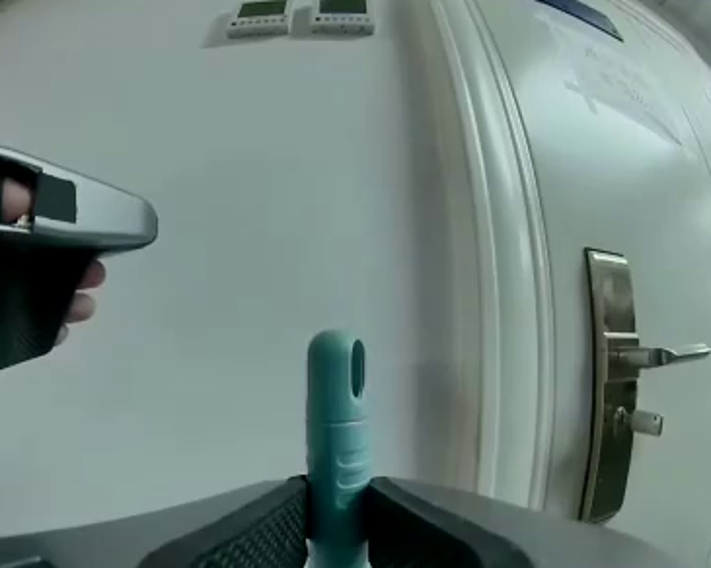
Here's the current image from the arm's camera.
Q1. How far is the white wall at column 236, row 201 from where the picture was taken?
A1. 10.9 in.

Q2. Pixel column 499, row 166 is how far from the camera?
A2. 12.2 in.

